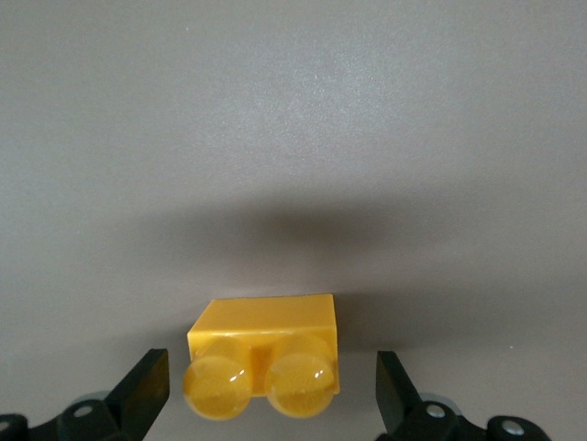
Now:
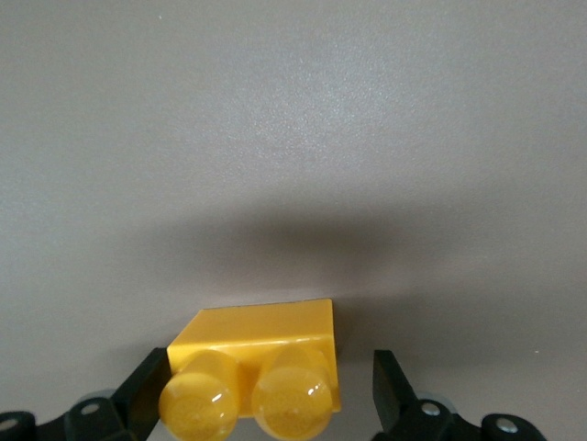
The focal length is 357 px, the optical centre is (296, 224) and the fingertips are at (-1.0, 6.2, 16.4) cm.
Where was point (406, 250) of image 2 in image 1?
[403, 246]
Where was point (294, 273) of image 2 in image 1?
[300, 268]
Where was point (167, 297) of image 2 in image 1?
[181, 287]
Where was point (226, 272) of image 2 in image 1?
[237, 266]
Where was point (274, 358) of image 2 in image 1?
[283, 345]
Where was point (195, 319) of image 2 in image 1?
[209, 308]
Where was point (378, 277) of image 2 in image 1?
[376, 273]
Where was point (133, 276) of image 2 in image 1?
[149, 266]
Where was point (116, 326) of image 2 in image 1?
[132, 312]
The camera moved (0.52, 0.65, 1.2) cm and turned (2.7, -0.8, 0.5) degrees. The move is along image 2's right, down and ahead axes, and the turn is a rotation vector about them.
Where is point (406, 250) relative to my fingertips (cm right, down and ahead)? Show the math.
Same point in image 1: (403, 246)
Lens distortion: small
Without the rotation = (403, 246) rotated by (-2.7, 0.8, -0.5) degrees = (409, 262)
Parallax in y = 262 - 250 = 12 px
Pixels from centre = 262 - 224 = 38 px
Depth = (focal length * move down - pixels from centre * move ahead) / parallax = (357 * 0.65 - 38 * 1.2) / 12 = (232.05 - 45.6) / 12 = 186.45 / 12 = 15.5 cm
Right of the camera = (x - centre x) * depth / focal length = (406 - 296) * 15.5 / 357 = 4.8 cm
Down from the camera = (y - centre y) * depth / focal length = (250 - 224) * 15.5 / 357 = 1.1 cm
Offset = (right, down, depth) - fingertips = (4.8, 1.1, 15.5) - (-1.0, 6.2, 16.4) = (5.8, -5.1, -0.9) cm
Is that point where the fingertips would close? no
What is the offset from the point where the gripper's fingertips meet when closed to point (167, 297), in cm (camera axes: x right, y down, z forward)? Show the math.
Same point in image 1: (181, 287)
Lens distortion: small
Without the rotation = (181, 287) rotated by (-2.7, 0.8, -0.5) degrees = (186, 305)
Parallax in x = 186 - 167 = 19 px
Pixels from centre = 186 - 296 = -110 px
Depth = (focal length * move right - pixels from centre * move ahead) / parallax = (357 * 0.52 - (-110) * 1.2) / 19 = (185.64 - (-132)) / 19 = 317.64 / 19 = 16.7 cm
Right of the camera = (x - centre x) * depth / focal length = (167 - 296) * 16.7 / 357 = -6.0 cm
Down from the camera = (y - centre y) * depth / focal length = (297 - 224) * 16.7 / 357 = 3.4 cm
Offset = (right, down, depth) - fingertips = (-6.0, 3.4, 16.7) - (-1.0, 6.2, 16.4) = (-5.0, -2.8, 0.3) cm
Is that point where the fingertips would close? no
